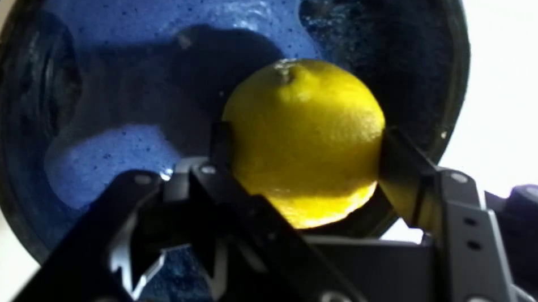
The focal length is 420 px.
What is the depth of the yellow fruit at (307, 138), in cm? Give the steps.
True size: about 6.6 cm
Endpoints: (289, 59), (327, 224)
Size in the image = sqrt((327 - 289)^2 + (224 - 59)^2) = 169 px
Distance = focal length * true size / size in the image = 420 * 6.6 / 169 = 16.4 cm
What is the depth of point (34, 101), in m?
0.15
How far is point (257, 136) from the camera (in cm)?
15.2
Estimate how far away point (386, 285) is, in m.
0.08
